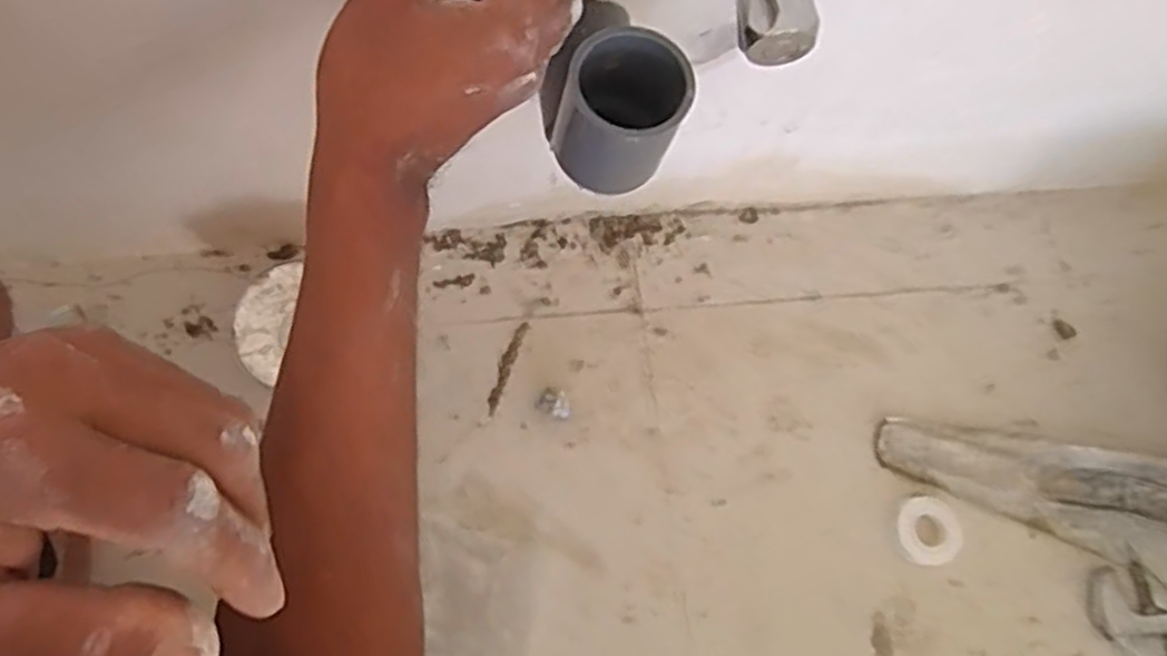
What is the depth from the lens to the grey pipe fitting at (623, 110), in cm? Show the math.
Opposite edges: (624, 25), (624, 194)
Physical span parallel to the image plane ~ 8.2 cm
Span in the image = 194 - 25 = 169 px
Focal length ~ 830 px
Depth = focal length * physical span / span in the image = 830 * 8.2 / 169 = 40.3 cm
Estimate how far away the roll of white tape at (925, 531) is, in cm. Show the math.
Opposite edges: (929, 495), (929, 568)
Physical span parallel to the image plane ~ 5.9 cm
Span in the image = 568 - 495 = 73 px
Depth = focal length * physical span / span in the image = 830 * 5.9 / 73 = 67.1 cm
